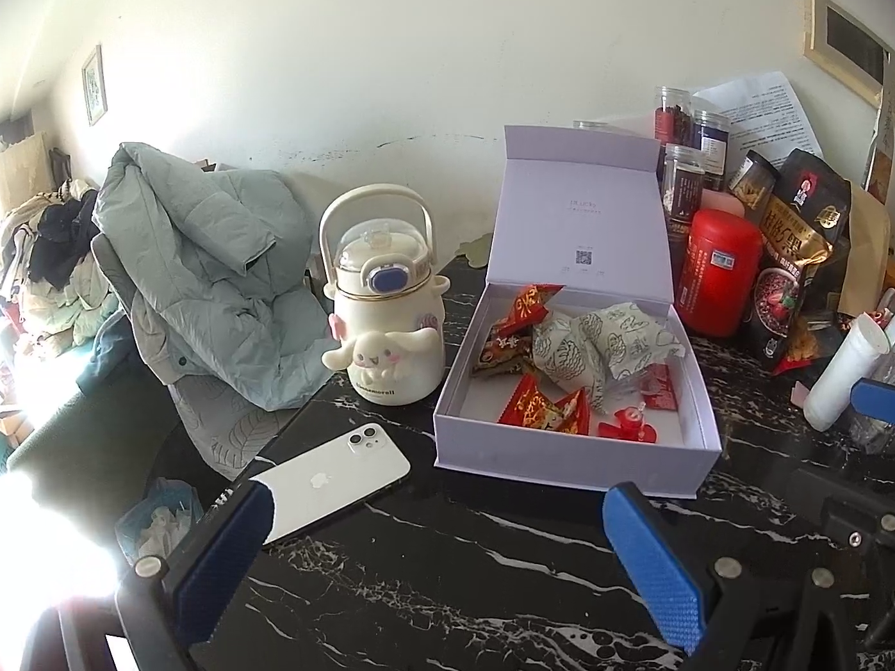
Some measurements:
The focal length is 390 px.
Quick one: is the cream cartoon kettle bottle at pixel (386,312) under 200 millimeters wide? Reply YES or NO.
YES
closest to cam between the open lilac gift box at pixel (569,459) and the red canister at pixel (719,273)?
the open lilac gift box
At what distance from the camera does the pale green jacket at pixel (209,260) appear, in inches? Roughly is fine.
around 28 inches
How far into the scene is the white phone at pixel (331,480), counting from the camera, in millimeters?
around 306 millimeters
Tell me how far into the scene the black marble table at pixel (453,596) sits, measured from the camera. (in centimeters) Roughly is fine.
around 23 centimeters
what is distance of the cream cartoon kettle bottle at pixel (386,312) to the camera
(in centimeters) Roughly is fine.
around 31 centimeters
